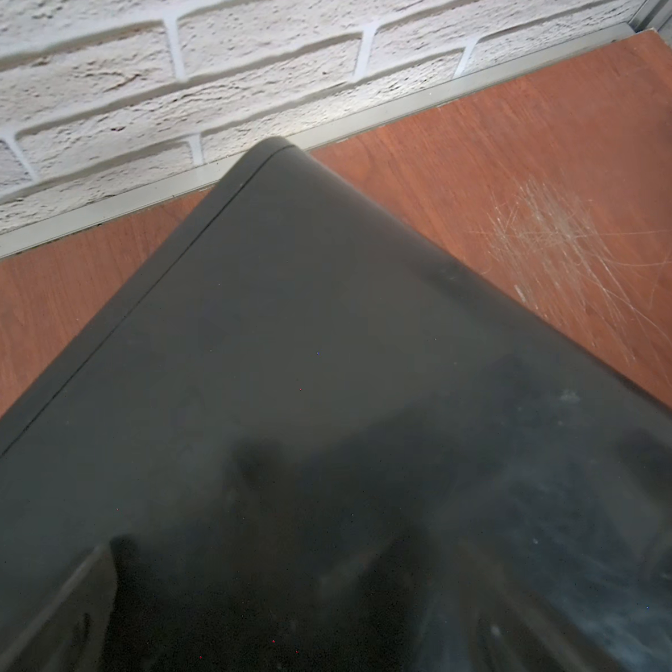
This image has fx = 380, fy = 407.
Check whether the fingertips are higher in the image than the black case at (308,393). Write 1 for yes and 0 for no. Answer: 0.
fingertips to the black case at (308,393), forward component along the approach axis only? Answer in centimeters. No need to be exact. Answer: That'd be 4 centimeters.
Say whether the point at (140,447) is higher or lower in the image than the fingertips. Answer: The point at (140,447) is higher in the image.
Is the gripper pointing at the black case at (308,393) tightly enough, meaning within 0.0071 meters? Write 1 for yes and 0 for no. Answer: 0
